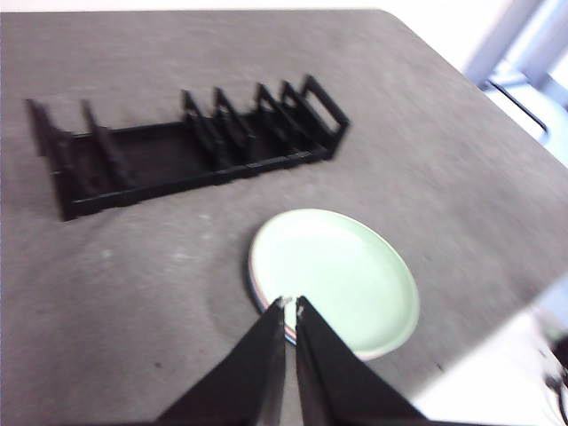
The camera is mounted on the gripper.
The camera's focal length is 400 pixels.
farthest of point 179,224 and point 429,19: point 429,19
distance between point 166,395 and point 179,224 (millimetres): 199
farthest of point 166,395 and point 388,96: point 388,96
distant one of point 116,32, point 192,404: point 116,32
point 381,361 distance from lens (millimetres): 468
